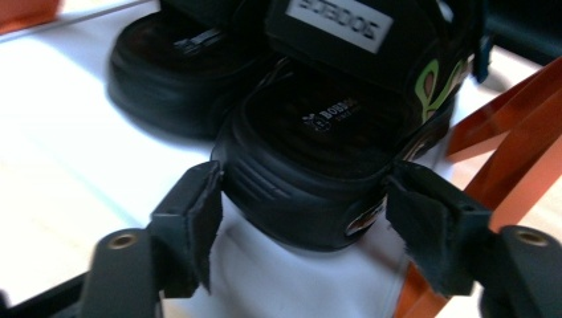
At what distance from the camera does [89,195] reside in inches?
4.36

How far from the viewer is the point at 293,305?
0.099 metres

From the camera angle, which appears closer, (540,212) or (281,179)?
(281,179)

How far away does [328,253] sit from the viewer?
4.50 inches

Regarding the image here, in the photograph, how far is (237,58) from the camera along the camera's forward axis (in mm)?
133

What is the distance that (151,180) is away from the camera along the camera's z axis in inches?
4.72

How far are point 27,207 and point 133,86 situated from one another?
60mm

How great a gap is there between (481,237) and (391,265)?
0.058m

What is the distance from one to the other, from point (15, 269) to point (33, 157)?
0.044 m

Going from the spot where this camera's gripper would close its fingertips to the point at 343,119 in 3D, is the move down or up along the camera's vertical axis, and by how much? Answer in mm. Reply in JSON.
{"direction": "up", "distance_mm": 20}

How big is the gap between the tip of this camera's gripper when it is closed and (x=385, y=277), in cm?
5.1

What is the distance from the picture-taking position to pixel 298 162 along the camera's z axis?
90 mm

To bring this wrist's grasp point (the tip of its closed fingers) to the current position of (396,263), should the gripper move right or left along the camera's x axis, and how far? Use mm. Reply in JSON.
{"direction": "right", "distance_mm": 39}

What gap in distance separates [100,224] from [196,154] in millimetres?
47

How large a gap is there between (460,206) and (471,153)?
0.310 ft

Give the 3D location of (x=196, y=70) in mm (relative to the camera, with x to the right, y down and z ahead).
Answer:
(-36, -38, 123)

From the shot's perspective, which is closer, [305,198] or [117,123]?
[305,198]

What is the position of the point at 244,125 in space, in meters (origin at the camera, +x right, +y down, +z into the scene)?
(-0.011, -0.011, 0.091)

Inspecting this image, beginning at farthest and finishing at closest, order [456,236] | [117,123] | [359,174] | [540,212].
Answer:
[540,212], [117,123], [359,174], [456,236]

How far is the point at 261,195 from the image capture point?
0.288 ft

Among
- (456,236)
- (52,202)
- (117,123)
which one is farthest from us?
(117,123)

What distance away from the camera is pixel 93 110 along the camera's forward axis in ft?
0.450

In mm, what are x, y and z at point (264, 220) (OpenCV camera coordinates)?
(-5, 19, 90)

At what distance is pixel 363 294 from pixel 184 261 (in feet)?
0.236

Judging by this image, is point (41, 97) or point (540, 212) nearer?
point (41, 97)

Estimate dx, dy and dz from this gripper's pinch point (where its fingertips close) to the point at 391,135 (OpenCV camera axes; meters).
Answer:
(0.036, -0.016, 0.004)

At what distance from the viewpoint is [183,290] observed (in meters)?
0.067
